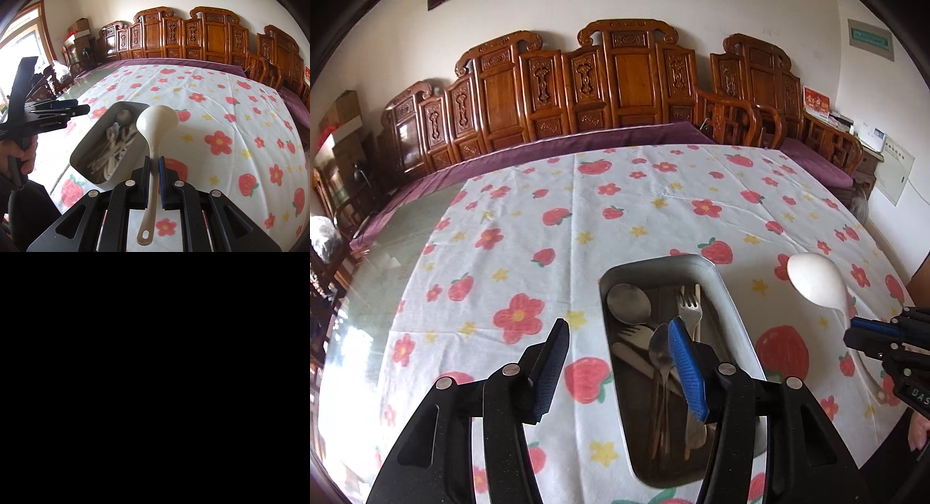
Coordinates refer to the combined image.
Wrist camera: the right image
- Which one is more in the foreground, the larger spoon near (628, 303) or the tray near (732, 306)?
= tray
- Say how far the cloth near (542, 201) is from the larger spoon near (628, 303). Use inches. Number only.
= 11.8
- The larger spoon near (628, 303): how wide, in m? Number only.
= 0.043
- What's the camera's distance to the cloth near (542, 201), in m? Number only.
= 0.440
